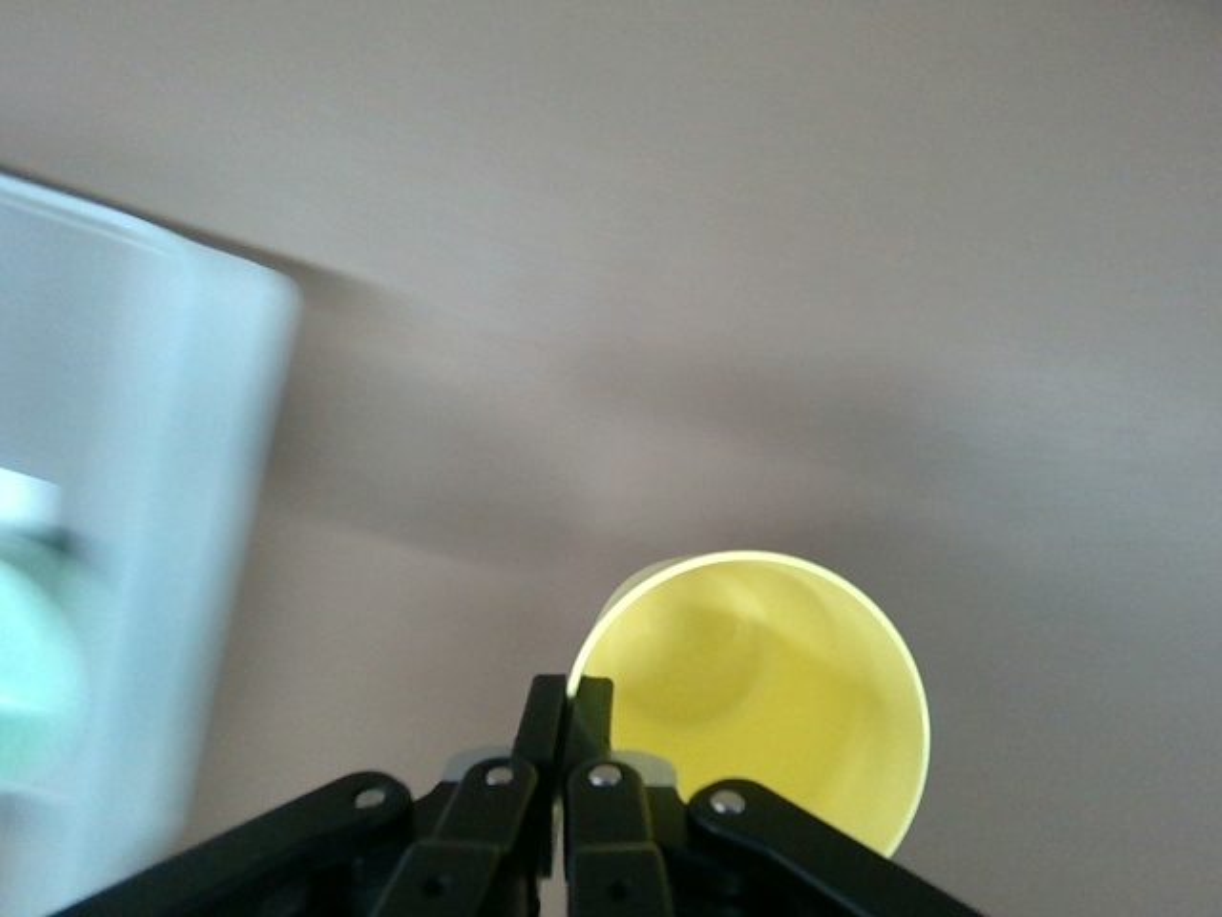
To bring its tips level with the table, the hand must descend 18.6cm.
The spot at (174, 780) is 0.0cm above the table.
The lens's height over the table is 33.7cm.
